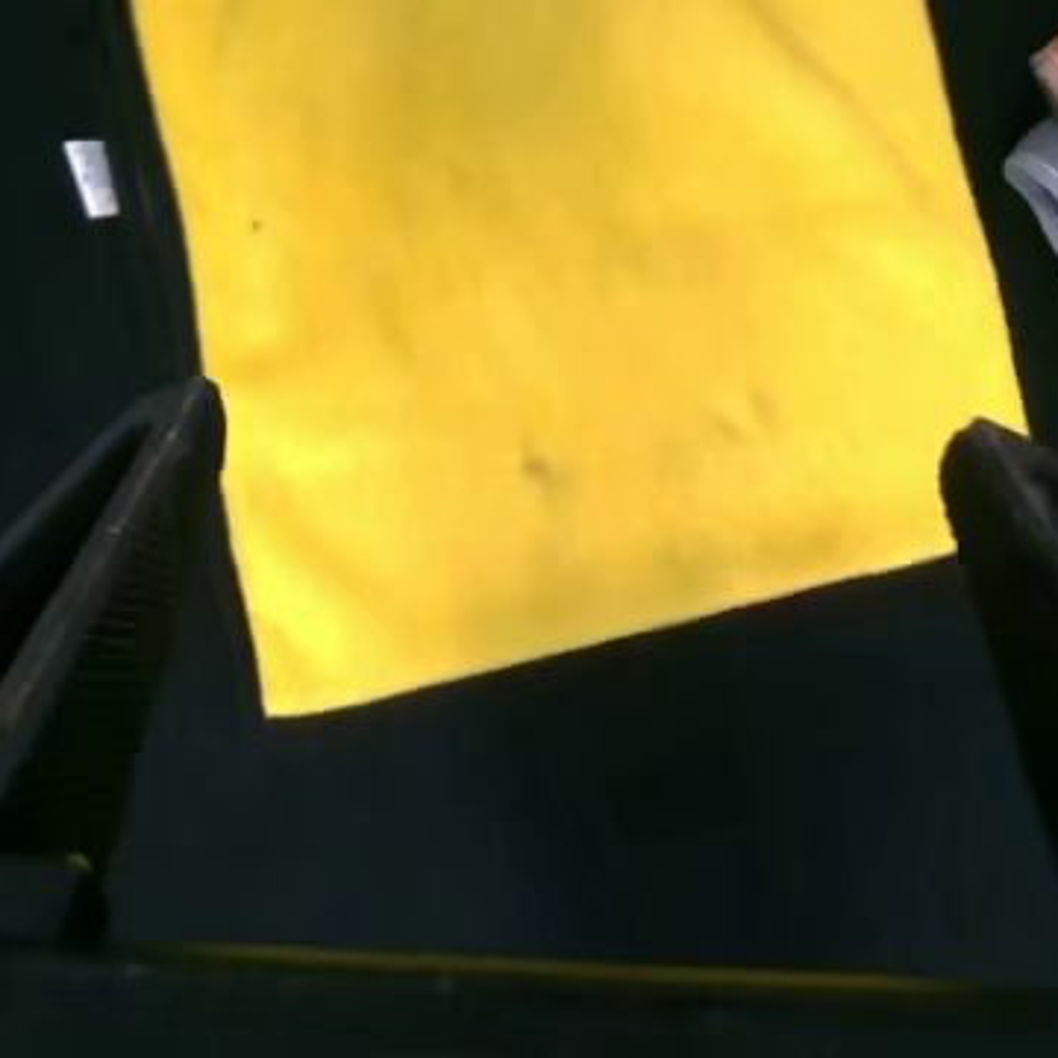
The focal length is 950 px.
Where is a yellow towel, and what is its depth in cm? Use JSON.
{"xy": [606, 339], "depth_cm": 32.5}
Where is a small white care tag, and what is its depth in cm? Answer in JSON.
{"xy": [89, 166], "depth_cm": 31.0}
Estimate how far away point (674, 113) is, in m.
0.32
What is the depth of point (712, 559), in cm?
32.7
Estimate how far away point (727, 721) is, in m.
0.33
